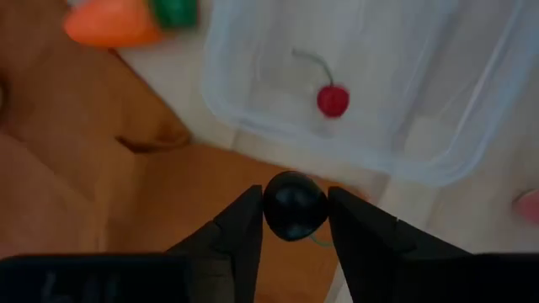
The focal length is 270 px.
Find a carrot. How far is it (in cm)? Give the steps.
Location: (118, 20)
Endpoints: (64, 23), (197, 23)
Size in the image = 197 − 64 = 133 px
Actual size ≈ 8.9 cm
Distance from the camera = focal length × actual size / size in the image = 270 × 8.9 / 133 = 18.1 cm
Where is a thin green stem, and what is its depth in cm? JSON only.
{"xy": [317, 242], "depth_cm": 24.4}
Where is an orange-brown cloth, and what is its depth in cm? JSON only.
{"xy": [126, 194], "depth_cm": 20.0}
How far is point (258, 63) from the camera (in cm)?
21.4
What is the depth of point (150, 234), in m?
0.240
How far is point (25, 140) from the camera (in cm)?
22.1
